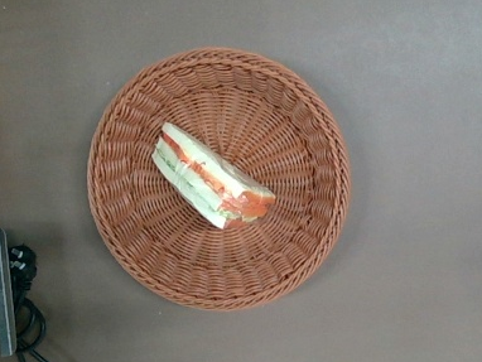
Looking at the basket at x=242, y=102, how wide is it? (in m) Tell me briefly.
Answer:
Just about 0.30 metres.
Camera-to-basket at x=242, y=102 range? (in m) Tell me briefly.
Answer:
Close to 0.57 metres.
